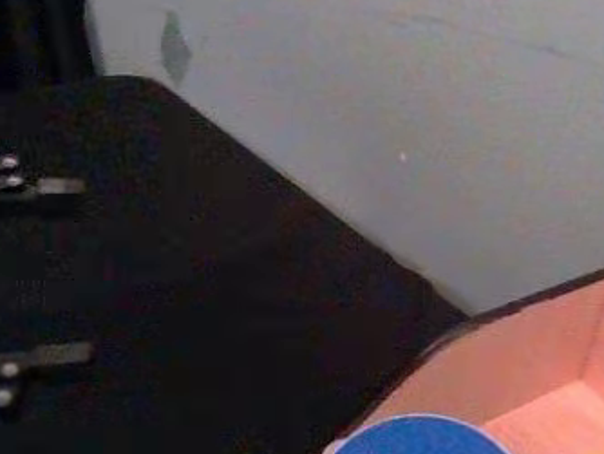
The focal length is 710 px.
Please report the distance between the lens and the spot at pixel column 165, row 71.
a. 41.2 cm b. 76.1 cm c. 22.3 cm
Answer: b.
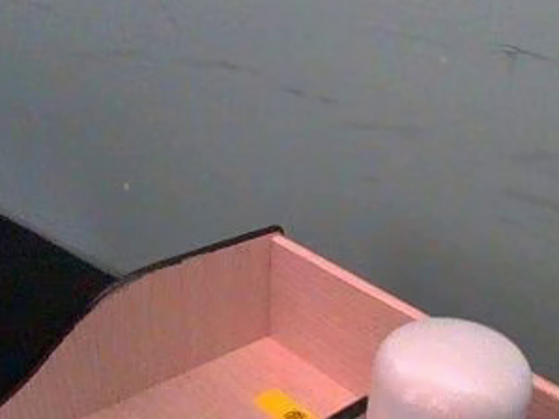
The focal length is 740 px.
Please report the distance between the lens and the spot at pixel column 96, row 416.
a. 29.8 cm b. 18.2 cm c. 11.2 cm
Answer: a.
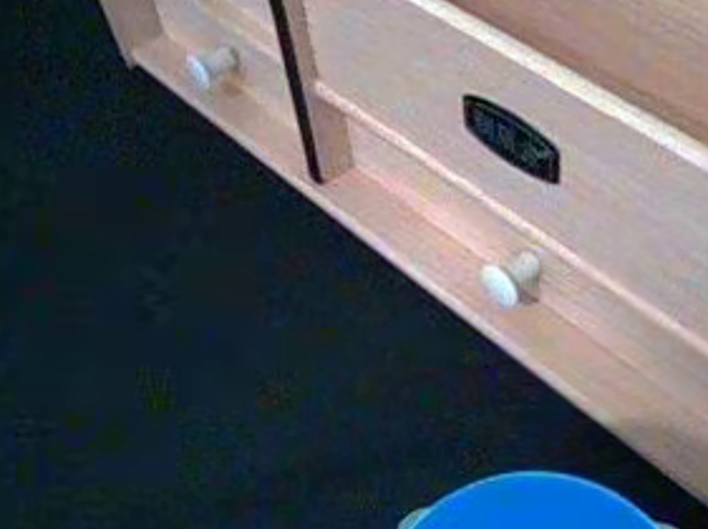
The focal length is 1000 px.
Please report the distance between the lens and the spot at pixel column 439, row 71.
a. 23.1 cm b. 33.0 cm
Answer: a.
